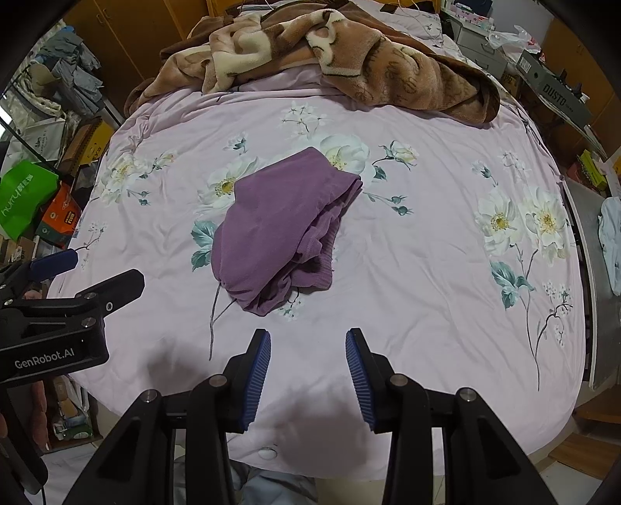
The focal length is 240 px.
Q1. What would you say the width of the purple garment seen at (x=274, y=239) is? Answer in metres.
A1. 0.184 m.

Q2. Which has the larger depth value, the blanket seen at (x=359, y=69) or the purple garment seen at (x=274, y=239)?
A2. The blanket.

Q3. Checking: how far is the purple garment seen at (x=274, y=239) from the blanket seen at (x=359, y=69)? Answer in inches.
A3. 18.2 in.

